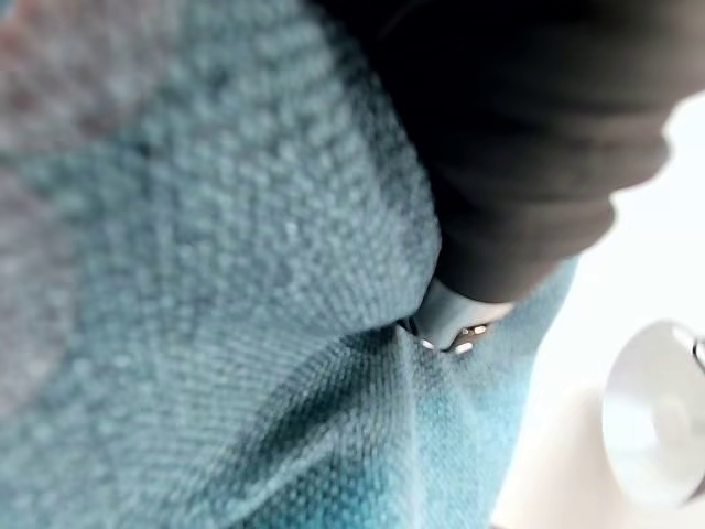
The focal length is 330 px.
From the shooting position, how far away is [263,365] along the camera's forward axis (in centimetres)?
6.7

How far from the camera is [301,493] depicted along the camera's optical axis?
6.7 cm

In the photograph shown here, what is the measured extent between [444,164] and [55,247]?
6.1cm

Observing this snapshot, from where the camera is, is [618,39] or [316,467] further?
[316,467]

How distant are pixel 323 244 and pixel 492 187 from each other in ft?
0.106

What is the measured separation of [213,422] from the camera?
0.064 meters

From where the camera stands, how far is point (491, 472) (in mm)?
104

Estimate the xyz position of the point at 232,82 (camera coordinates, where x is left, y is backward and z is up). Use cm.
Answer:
(1.8, -4.6, 2.7)

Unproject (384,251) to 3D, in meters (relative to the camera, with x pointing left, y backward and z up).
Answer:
(-0.004, -0.066, 0.004)

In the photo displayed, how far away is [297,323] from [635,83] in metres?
0.067

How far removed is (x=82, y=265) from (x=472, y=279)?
0.231ft

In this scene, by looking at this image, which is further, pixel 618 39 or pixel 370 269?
pixel 370 269

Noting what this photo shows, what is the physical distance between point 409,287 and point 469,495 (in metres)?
0.067

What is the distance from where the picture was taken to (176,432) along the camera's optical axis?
6.1cm

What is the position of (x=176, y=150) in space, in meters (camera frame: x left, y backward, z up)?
(0.026, -0.046, 0.017)

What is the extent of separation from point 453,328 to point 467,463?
4.3 centimetres

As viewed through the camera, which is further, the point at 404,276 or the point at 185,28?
the point at 404,276

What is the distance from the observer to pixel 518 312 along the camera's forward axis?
0.107 m

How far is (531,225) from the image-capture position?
66 millimetres

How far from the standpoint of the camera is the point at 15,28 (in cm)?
3.7

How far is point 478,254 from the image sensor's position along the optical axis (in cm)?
7.1
